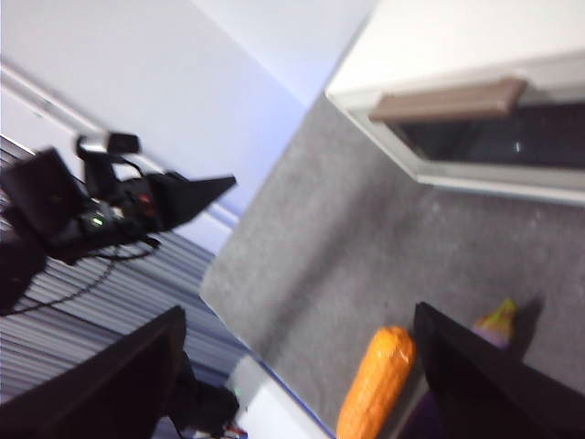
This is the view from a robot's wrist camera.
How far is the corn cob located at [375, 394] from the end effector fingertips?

~31.4 centimetres.

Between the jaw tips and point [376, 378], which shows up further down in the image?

Point [376, 378].

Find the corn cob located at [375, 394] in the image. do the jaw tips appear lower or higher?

Higher.

